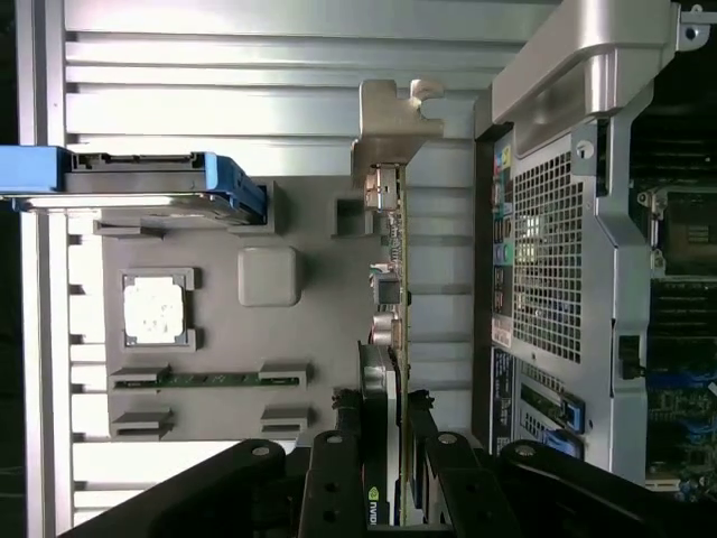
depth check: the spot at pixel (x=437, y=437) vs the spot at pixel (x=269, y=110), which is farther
spot at pixel (x=269, y=110)
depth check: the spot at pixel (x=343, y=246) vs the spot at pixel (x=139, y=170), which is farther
spot at pixel (x=343, y=246)
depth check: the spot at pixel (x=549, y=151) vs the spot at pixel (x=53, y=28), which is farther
spot at pixel (x=53, y=28)
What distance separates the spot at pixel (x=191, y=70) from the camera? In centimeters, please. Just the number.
35.2
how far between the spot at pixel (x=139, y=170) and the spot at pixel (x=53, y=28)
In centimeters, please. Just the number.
25.4
